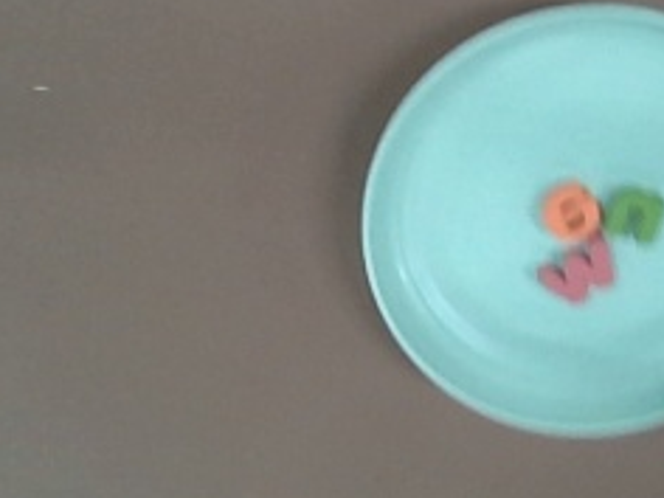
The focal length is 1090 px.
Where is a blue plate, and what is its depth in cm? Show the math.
Position in the image: (603, 97)
Opposite edges: (592, 7), (592, 434)
Size in pixels = 434 - 7 = 427 px
Actual size ~ 19.9 cm
Distance from the camera = focal length * actual size / size in pixels = 1090 * 19.9 / 427 = 50.8 cm
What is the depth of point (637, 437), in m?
0.537
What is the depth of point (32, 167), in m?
0.501
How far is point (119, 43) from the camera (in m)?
0.481
